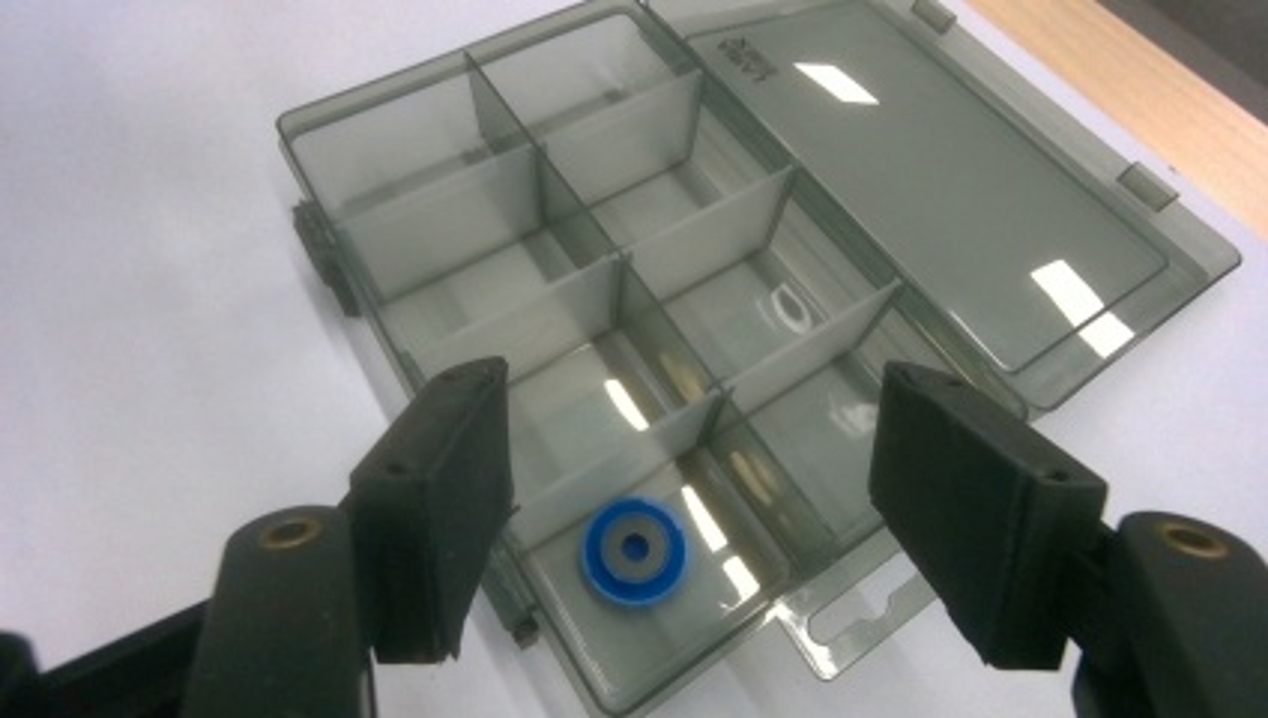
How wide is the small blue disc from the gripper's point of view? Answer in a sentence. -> It's about 28 mm across.
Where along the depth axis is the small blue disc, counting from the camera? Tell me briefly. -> Around 181 mm.
